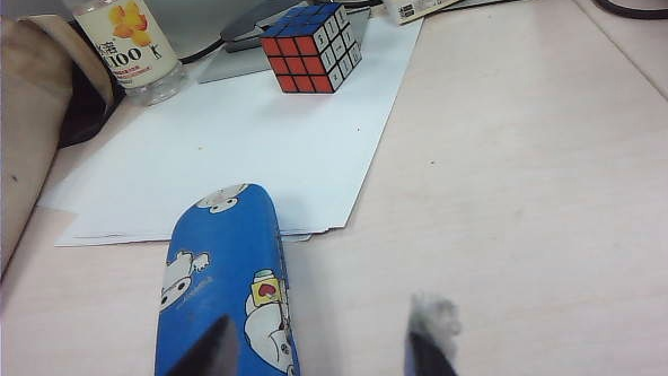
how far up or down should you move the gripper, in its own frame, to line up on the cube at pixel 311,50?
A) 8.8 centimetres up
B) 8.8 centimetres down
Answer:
B
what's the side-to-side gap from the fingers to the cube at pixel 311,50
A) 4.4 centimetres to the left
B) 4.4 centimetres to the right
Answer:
A
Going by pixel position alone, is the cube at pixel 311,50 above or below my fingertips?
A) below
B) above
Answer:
B
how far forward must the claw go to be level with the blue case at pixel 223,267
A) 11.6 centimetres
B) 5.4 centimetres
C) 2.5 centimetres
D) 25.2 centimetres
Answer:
A
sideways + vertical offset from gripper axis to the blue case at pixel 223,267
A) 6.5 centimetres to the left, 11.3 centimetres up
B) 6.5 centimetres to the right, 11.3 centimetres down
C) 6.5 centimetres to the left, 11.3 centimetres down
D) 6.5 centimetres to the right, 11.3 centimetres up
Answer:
C
